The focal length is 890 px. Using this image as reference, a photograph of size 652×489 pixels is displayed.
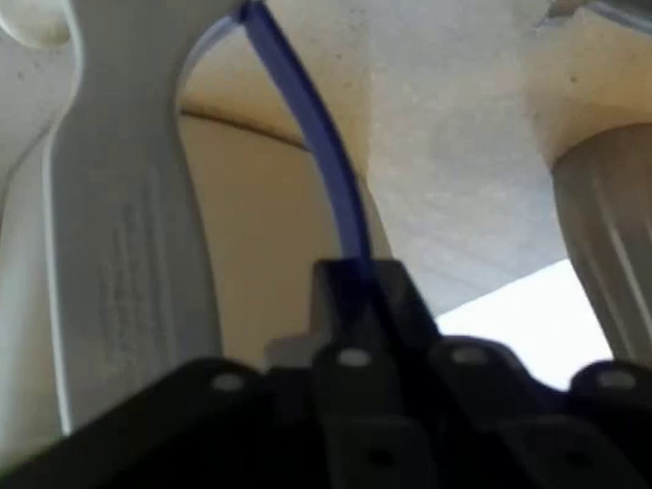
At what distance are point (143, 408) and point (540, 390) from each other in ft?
0.178

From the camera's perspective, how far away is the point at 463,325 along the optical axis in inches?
28.75

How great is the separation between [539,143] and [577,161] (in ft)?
0.073

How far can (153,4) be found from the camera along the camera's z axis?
0.167 m

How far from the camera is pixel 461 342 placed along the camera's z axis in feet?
0.439

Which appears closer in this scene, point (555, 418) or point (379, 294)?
point (555, 418)

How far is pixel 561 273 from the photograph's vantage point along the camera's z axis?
2.159 ft

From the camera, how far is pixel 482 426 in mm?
110

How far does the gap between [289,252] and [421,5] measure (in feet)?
0.439

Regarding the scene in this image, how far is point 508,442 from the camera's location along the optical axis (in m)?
0.104

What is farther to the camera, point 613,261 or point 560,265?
point 560,265

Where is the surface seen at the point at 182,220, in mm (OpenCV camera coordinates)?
(-26, -4, 158)

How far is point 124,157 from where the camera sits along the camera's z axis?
0.522 ft

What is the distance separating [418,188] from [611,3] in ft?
0.774

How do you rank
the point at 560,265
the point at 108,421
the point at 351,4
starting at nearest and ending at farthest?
the point at 108,421
the point at 351,4
the point at 560,265

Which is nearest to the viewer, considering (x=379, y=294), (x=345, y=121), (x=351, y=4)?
(x=379, y=294)

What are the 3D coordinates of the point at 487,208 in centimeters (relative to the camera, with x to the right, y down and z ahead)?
(9.9, -2.3, 57.8)

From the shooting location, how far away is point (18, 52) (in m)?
0.406

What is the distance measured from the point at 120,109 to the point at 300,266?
11.44 inches

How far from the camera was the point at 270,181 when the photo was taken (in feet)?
1.531

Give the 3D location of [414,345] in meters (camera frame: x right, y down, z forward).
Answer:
(0.013, 0.015, 0.136)

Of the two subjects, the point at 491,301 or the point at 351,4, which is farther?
the point at 491,301

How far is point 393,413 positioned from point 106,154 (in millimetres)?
76
